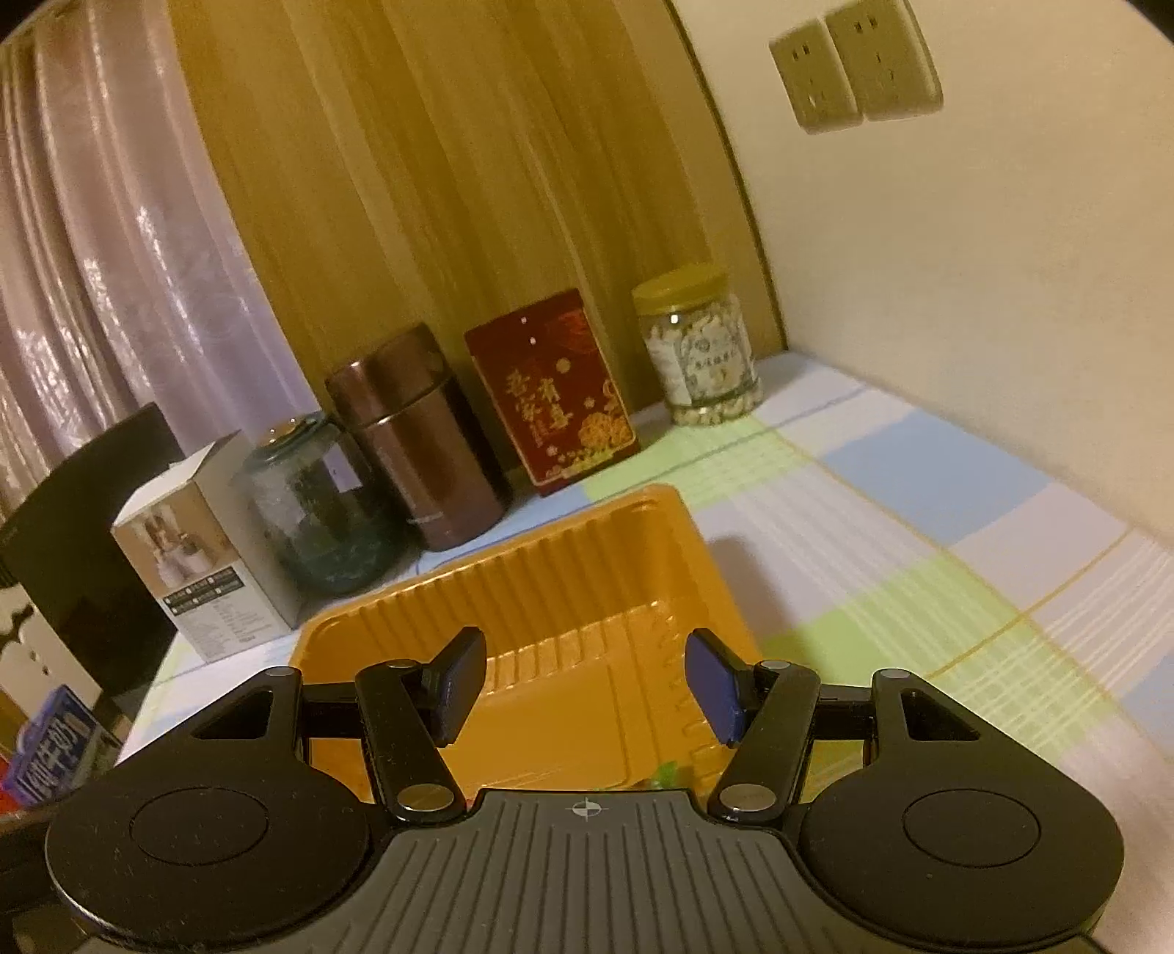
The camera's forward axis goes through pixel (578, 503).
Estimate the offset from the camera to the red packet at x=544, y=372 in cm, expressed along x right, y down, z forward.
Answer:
(-3.7, -11.5, 46.1)
